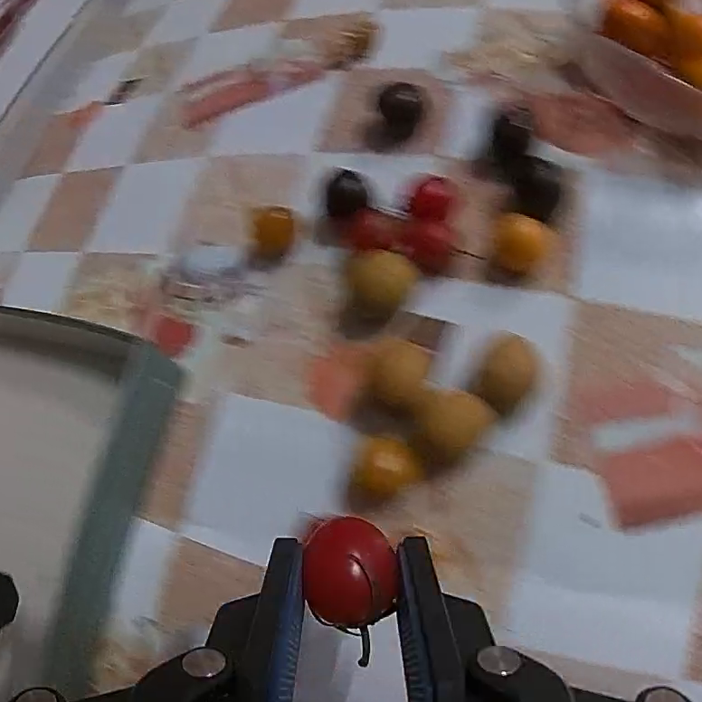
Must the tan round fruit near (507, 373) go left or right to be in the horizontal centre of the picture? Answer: Left
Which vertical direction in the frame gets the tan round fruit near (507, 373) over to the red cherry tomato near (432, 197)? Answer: Up
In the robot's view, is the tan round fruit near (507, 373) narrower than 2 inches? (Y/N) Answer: Y
